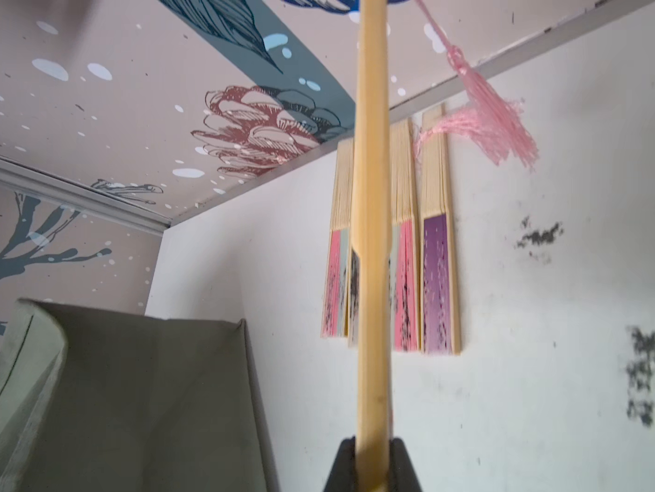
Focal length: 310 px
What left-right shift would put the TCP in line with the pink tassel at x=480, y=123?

right by 8.4 cm

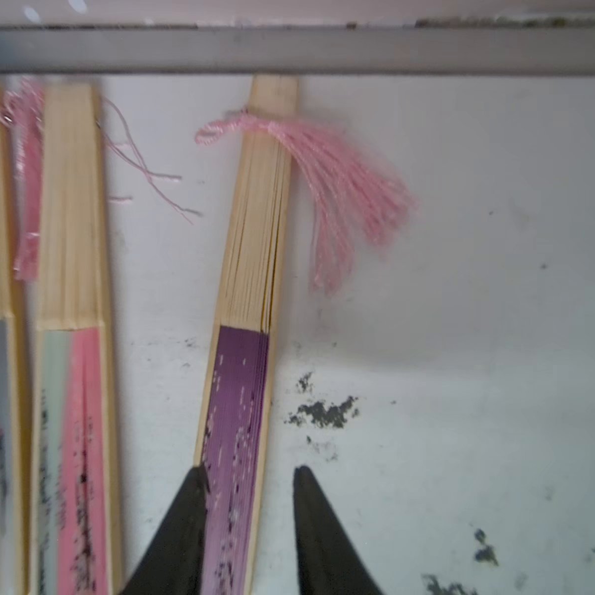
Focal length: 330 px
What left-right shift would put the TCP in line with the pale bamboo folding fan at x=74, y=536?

left by 7.0 cm

